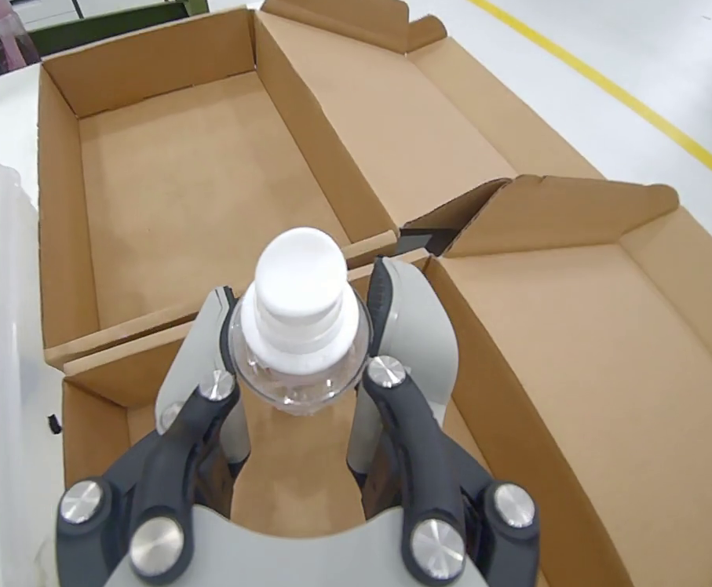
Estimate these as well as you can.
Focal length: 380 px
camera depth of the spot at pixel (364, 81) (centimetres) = 36
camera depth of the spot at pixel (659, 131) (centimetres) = 144
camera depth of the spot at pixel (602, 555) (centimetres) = 17
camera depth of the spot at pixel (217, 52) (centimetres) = 38
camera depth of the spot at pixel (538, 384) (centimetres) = 20
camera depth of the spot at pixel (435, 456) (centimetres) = 7
